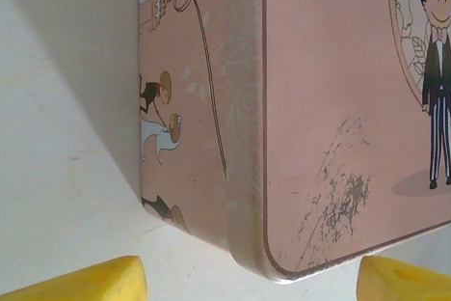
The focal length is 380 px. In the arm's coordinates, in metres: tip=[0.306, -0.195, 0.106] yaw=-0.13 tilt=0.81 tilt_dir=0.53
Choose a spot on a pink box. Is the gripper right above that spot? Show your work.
Pink box: pixel (360, 96)
Where the gripper would land: (119, 220)
Offset right in the image ≈ 0.046 m
Offset up in the image ≈ 0.047 m
Image right, in the arm's axes = (cos(yaw), sin(yaw)) = (cos(-0.13), sin(-0.13)) = (0.992, -0.130)
Image up, in the arm's axes = (-sin(yaw), cos(yaw)) = (0.130, 0.992)
Move = offset right · image right + offset up · image up = 0.046 · (0.992, -0.130) + 0.047 · (0.130, 0.992) = (0.052, 0.041) m
New position = tip + move = (0.306, -0.195) + (0.052, 0.041) = (0.358, -0.154) m
Distance to move = √(0.052² + 0.041²) = 0.066 m
Lined up (within 0.02 m)? 0.066 ≥ 0.02, so no
